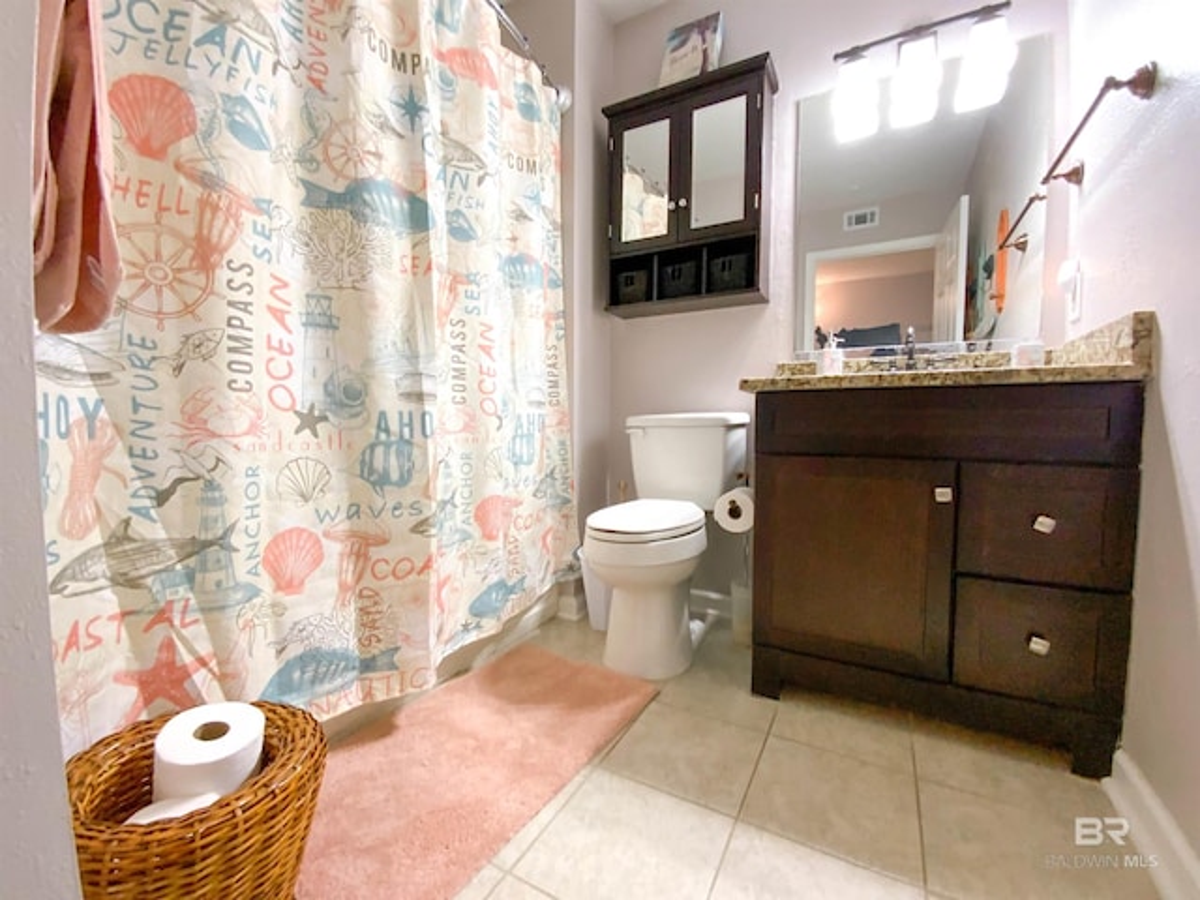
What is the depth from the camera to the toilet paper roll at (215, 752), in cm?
66.8
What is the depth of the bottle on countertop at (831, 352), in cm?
160.1
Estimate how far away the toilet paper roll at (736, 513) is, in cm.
151.0
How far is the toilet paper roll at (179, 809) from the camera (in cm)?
62.7
